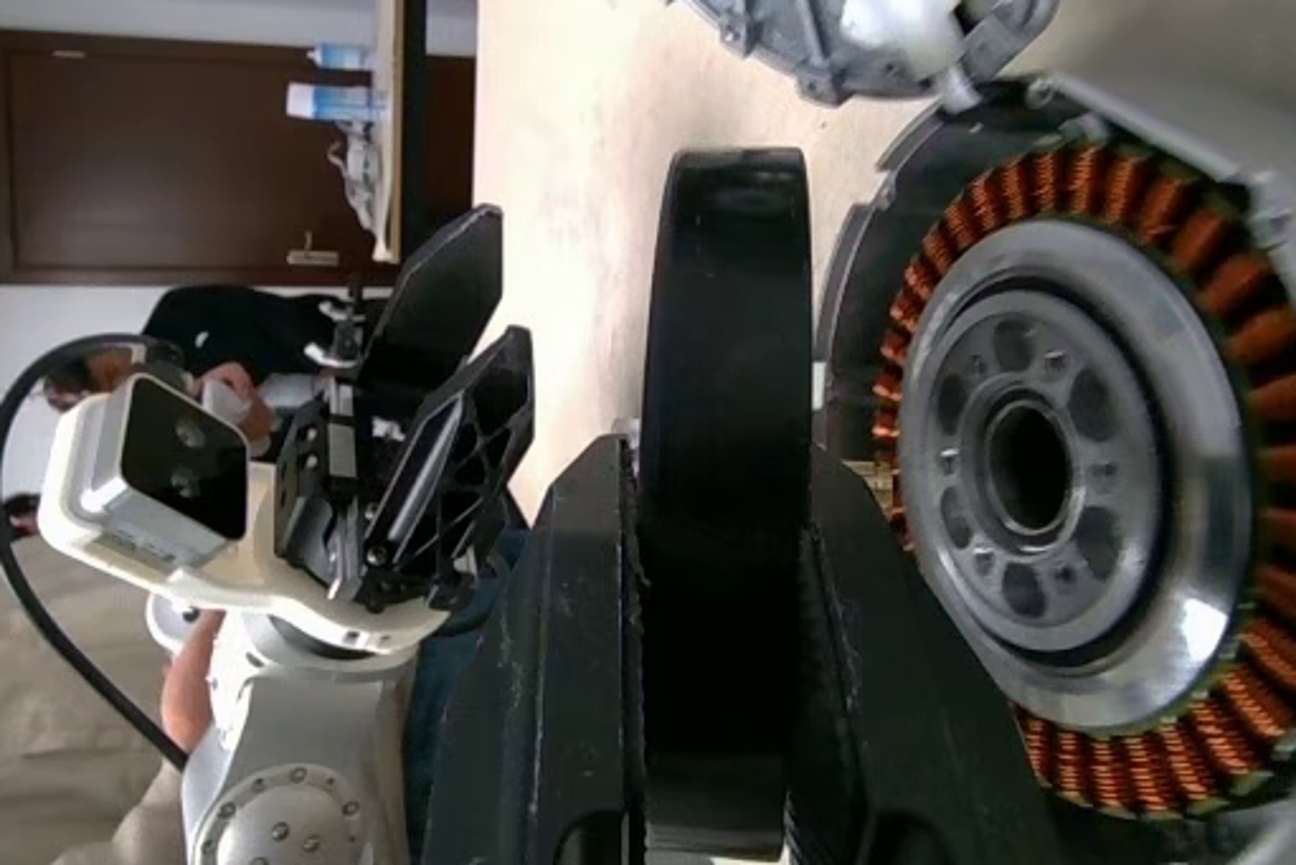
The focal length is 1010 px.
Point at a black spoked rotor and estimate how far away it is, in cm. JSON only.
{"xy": [724, 465], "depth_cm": 7.6}
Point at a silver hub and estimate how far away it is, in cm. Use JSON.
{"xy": [1033, 465], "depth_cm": 12.1}
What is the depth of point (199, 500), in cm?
25.3
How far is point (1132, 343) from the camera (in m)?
0.104
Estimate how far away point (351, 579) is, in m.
0.251
